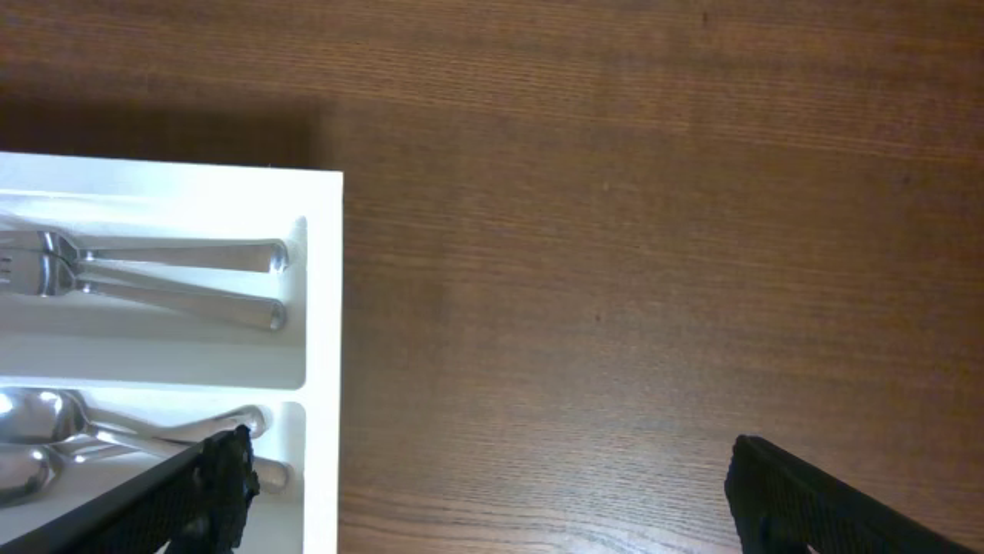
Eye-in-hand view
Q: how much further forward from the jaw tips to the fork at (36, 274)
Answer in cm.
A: About 19.6 centimeters, forward only.
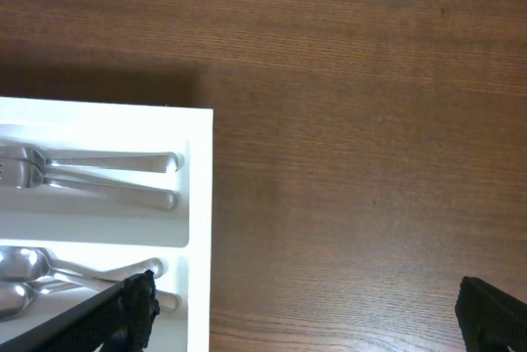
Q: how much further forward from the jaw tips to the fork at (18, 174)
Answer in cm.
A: About 19.5 centimeters, forward only.
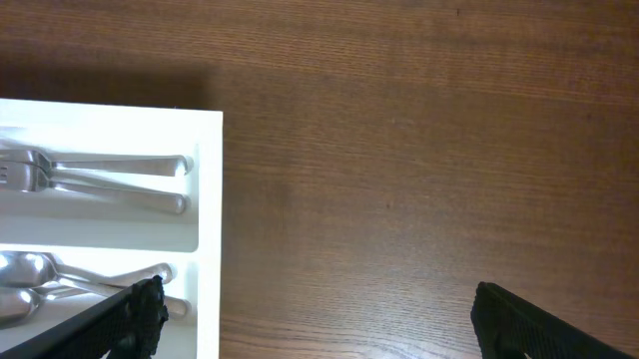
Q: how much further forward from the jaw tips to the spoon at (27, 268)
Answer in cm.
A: About 16.3 centimeters, forward only.
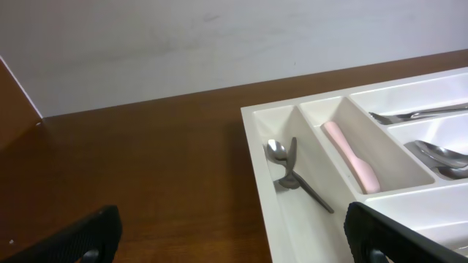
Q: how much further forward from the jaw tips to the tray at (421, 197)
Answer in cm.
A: About 10.0 centimeters, forward only.
